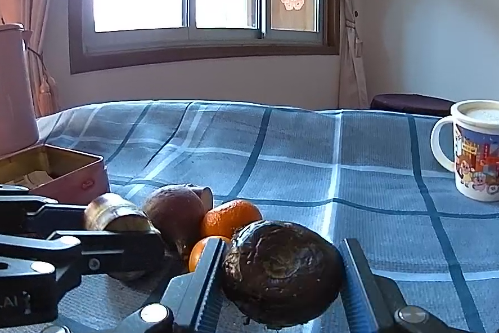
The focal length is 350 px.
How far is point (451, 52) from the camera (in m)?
2.14
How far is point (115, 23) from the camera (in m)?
1.29
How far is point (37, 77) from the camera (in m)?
0.94
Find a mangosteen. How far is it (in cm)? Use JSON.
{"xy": [283, 274], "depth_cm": 9.6}
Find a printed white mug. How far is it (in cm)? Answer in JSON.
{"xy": [489, 129], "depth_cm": 30.2}
